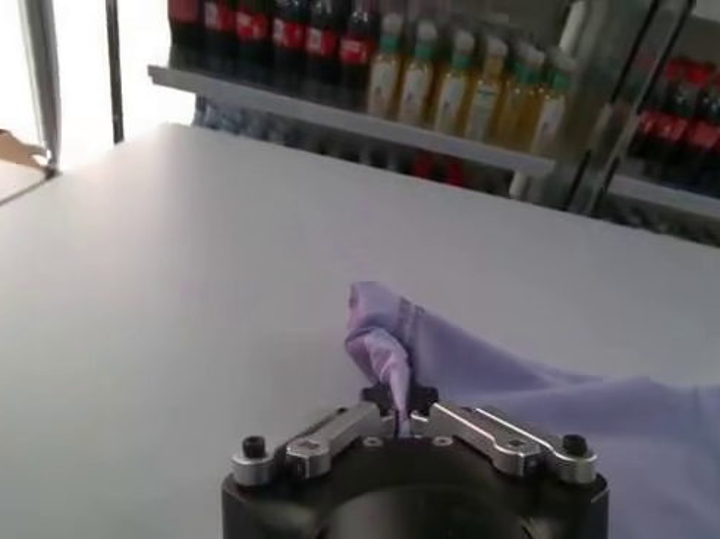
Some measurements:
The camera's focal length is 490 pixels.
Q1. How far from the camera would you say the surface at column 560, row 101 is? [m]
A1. It's about 1.00 m away.

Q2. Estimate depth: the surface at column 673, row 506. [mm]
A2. It's about 239 mm away.

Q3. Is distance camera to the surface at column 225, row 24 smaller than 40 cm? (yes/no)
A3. No.

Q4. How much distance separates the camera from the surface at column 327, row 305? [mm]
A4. About 317 mm.

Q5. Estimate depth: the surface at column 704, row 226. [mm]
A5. About 1307 mm from the camera.

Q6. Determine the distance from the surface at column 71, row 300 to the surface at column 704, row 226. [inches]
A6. About 60 in, straight-line.

